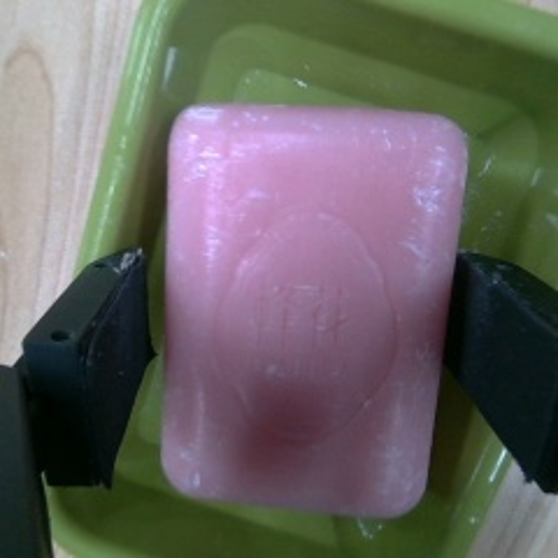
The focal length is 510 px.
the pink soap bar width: 45 mm.
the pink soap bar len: 65 mm.
